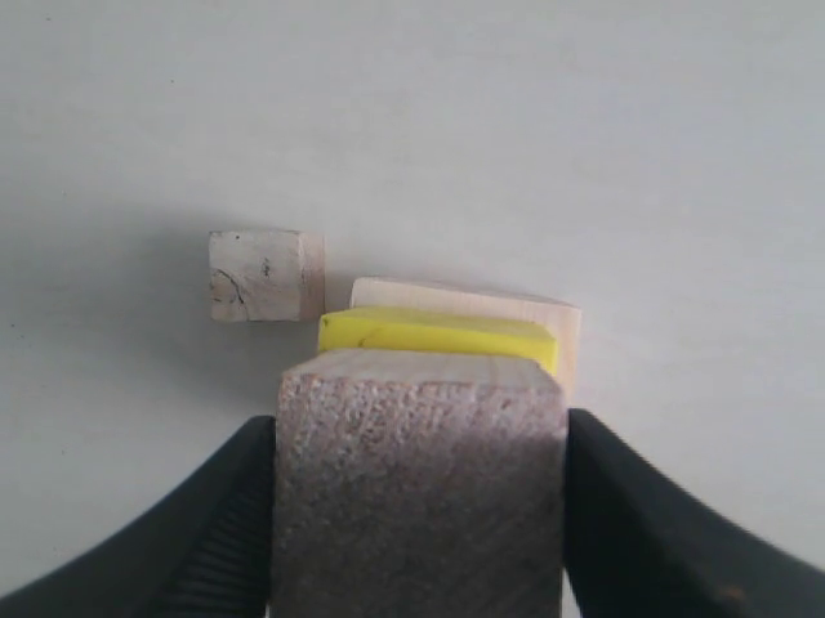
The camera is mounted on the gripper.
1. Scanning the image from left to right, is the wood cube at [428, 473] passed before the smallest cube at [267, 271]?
no
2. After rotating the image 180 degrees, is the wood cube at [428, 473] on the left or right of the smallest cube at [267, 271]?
left
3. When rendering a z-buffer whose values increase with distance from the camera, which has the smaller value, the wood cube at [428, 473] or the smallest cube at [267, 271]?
the wood cube
